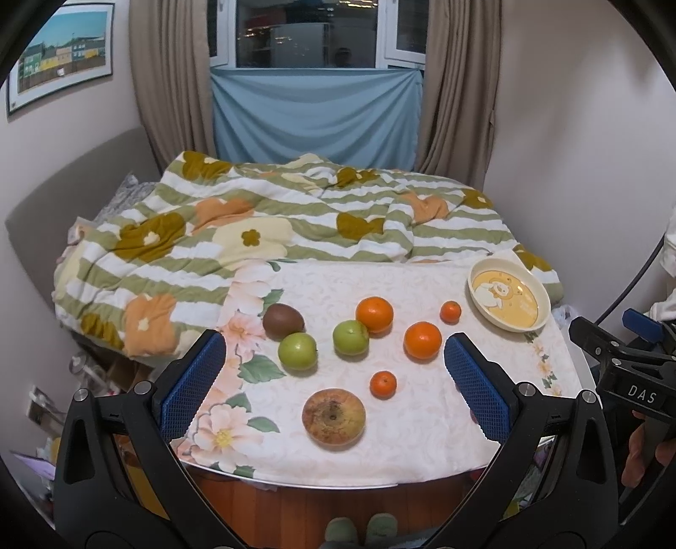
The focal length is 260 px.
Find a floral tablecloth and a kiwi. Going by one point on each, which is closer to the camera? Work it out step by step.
Floral tablecloth: at (422, 443), depth: about 25.9 cm
Kiwi: at (283, 320), depth: about 37.0 cm
Comparison: 25.9 < 37.0
Answer: floral tablecloth
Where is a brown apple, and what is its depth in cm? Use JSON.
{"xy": [334, 417], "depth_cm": 24.4}
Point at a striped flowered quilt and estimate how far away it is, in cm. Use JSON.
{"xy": [262, 228], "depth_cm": 86.4}
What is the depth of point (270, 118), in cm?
141.2
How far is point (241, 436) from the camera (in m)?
0.26
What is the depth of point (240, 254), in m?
0.80
